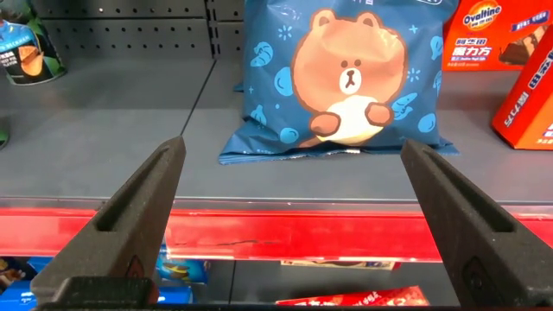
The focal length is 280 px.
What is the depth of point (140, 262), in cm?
8.0
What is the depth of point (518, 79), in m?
0.254
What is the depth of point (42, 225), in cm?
22.3
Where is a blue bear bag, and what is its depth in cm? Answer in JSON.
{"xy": [346, 78], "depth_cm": 20.9}
